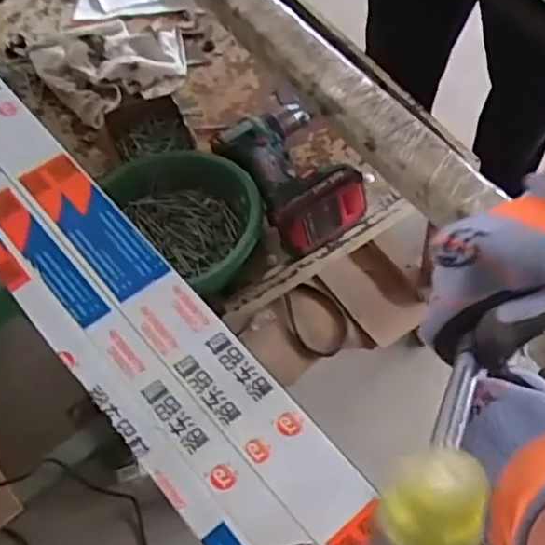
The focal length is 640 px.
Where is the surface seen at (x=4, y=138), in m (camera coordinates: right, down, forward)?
(-0.220, -0.111, 0.586)

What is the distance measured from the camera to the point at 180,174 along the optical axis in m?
0.889

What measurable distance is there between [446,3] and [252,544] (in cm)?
116.2

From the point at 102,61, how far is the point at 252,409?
0.801 meters

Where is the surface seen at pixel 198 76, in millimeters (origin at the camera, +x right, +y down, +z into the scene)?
(-110, -307, 1062)

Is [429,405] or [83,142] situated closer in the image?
[83,142]

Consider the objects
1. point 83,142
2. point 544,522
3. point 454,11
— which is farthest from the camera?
point 454,11

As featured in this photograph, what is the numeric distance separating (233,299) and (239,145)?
0.736 ft

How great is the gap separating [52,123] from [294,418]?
78.0 centimetres

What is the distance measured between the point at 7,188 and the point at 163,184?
1.186 feet

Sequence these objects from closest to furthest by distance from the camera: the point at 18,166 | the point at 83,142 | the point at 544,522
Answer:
the point at 544,522, the point at 18,166, the point at 83,142

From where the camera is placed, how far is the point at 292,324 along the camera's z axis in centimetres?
118.3

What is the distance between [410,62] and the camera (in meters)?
1.366

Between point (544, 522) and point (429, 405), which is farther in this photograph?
point (429, 405)

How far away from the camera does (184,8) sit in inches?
44.54

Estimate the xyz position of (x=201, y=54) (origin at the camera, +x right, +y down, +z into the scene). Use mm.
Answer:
(-110, -357, 1108)

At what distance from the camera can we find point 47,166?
1.835 ft

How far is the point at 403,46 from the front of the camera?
132.9 centimetres

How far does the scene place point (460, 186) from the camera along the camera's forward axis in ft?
1.954

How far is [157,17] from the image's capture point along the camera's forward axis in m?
1.135

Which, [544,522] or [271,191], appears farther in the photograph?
[271,191]

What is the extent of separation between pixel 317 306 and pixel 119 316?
72.6 cm

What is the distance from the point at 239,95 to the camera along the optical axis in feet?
3.405
